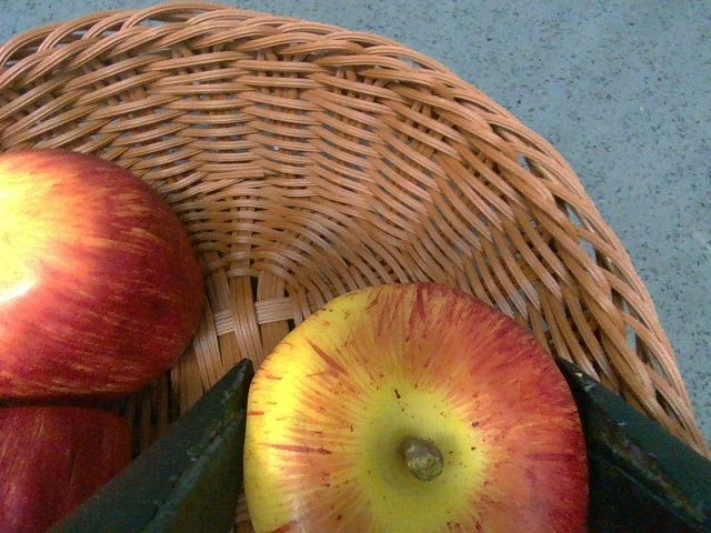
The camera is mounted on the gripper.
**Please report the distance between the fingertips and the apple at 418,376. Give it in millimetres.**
Approx. 25 mm.

